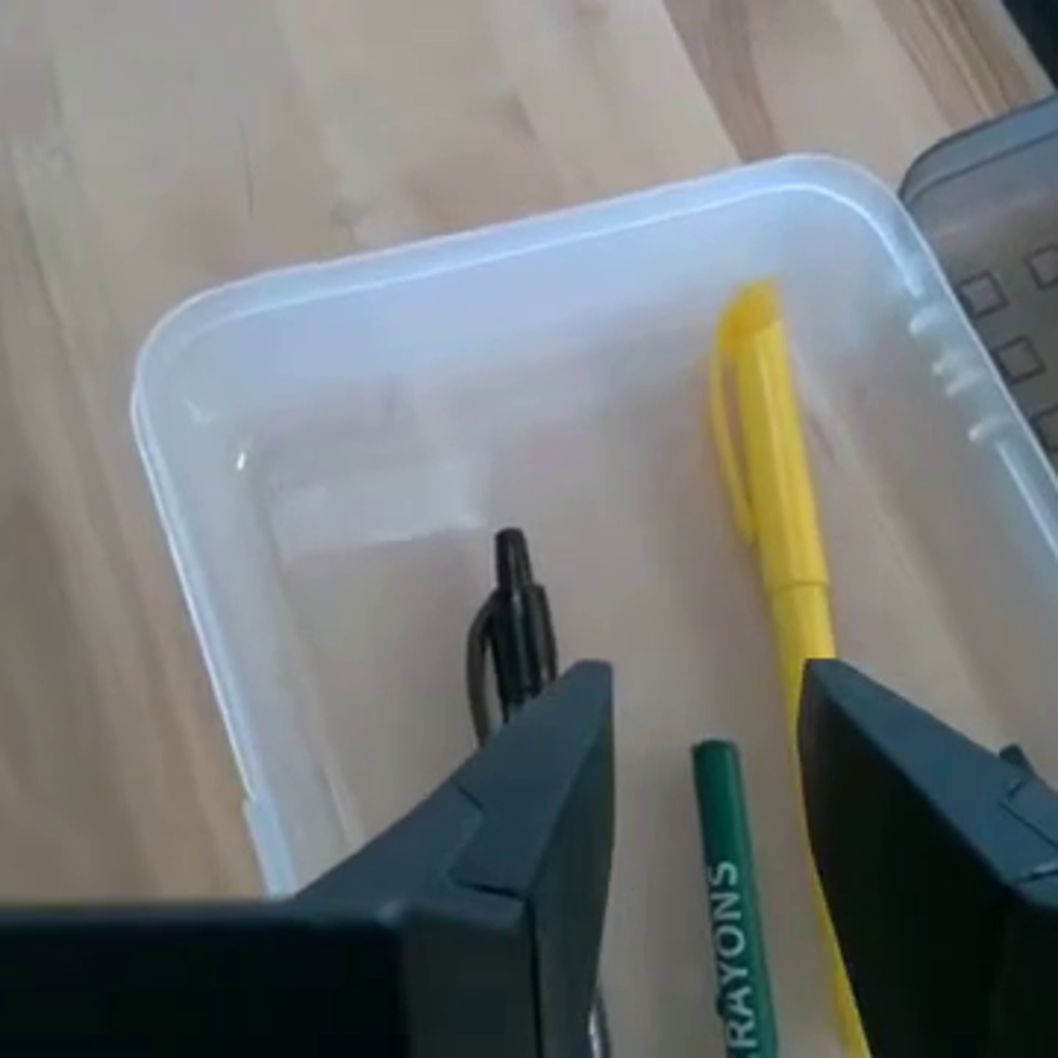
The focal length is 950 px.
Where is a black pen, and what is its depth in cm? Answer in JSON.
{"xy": [512, 624], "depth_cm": 16.0}
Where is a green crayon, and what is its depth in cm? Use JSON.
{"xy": [724, 880], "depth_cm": 15.4}
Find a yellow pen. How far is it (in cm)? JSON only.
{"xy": [777, 530], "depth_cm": 17.5}
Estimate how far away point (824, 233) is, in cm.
17.8
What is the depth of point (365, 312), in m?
0.157
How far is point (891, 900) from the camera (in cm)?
7.6
